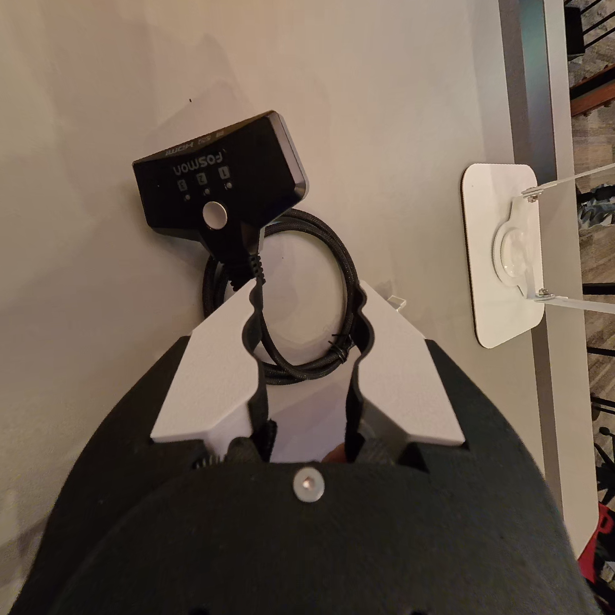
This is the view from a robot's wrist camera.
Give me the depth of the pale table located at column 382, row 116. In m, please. About 0.244 meters.
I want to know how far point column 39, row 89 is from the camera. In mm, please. 139 millimeters.
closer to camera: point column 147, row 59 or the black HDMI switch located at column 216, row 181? The black HDMI switch located at column 216, row 181 is closer to the camera.
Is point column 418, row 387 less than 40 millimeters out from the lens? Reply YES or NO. NO.
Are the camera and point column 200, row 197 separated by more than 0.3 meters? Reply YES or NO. NO.
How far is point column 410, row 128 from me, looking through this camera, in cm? It's 26.1 centimeters away.
